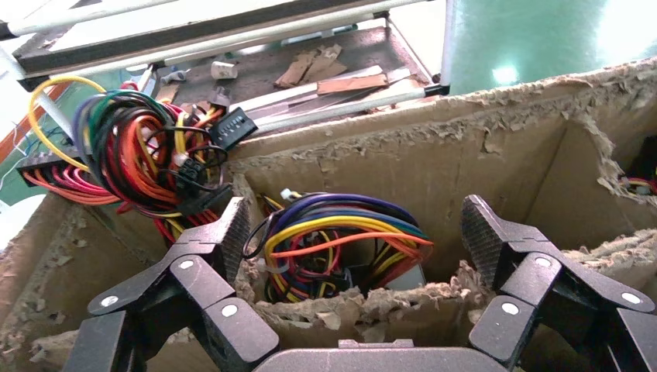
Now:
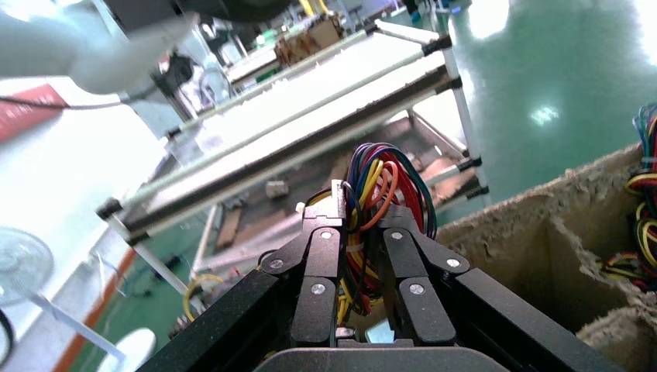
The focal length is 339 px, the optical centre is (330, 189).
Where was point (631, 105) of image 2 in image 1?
hidden
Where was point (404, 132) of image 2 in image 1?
[377, 43]
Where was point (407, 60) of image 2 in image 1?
out of view
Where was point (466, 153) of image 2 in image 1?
[436, 78]
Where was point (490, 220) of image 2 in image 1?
[503, 102]
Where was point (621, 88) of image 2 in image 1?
[589, 58]
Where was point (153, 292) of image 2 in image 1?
hidden
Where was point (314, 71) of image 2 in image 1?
out of view
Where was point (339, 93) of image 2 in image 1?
out of view
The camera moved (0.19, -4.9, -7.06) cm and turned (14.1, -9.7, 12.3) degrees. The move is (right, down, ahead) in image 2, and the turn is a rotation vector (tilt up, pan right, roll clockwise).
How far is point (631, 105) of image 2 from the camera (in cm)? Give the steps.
Match in image 1: hidden, so can't triangulate
Depth ≈ 161.4 cm
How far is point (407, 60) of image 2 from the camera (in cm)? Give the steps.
Match in image 1: out of view, so can't triangulate
Depth ≈ 88.7 cm
